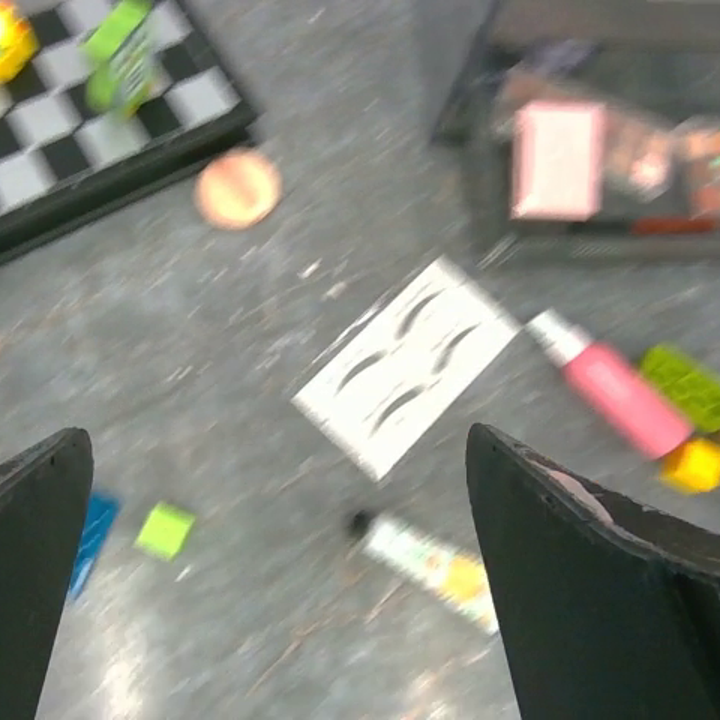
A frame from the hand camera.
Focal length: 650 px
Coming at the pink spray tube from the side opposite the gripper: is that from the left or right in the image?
right

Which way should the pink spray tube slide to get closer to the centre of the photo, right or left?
left

